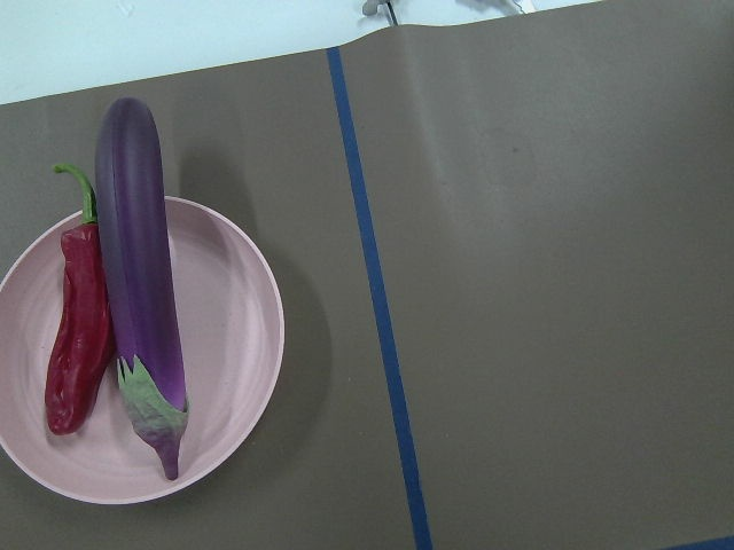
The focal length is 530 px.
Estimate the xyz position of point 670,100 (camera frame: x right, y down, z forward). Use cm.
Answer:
(23.2, -13.5, 40.5)

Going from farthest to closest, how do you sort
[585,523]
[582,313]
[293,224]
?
[293,224], [582,313], [585,523]

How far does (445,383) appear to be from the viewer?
0.359 metres

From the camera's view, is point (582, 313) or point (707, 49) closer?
point (582, 313)

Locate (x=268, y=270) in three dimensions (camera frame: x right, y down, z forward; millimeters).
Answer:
(-65, -4, 353)

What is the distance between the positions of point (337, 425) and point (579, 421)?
159 millimetres

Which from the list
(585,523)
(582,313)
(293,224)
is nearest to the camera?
(585,523)

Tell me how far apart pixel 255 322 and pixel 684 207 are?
1.040 feet

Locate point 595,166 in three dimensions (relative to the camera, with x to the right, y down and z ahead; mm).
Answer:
(169, -82, 394)

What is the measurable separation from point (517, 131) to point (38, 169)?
1.223 feet

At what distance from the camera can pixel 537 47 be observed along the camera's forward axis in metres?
0.422

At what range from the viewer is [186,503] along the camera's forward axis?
34.7 cm

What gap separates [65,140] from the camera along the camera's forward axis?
42.1cm

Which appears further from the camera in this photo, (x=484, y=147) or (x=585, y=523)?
(x=484, y=147)

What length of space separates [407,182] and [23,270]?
27.6cm

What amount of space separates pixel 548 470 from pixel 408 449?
9.1 centimetres

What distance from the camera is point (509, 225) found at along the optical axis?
0.386 meters

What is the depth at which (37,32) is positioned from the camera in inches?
22.42

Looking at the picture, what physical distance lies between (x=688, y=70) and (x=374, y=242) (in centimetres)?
28.0

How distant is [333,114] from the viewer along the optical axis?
1.363ft

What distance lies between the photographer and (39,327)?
37.2 centimetres

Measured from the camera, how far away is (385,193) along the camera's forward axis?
0.396m

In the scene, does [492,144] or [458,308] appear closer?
[458,308]
